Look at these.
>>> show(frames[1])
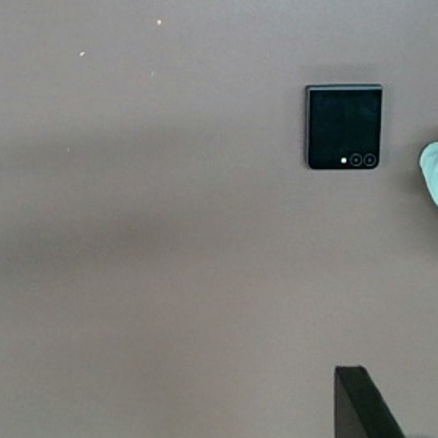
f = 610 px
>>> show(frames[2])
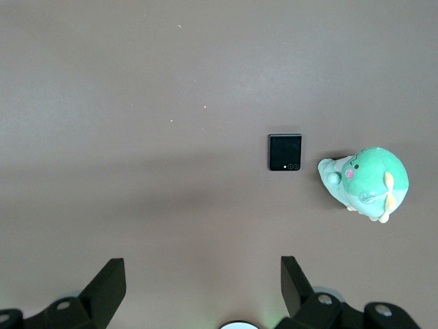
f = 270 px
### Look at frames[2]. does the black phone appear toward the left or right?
Right

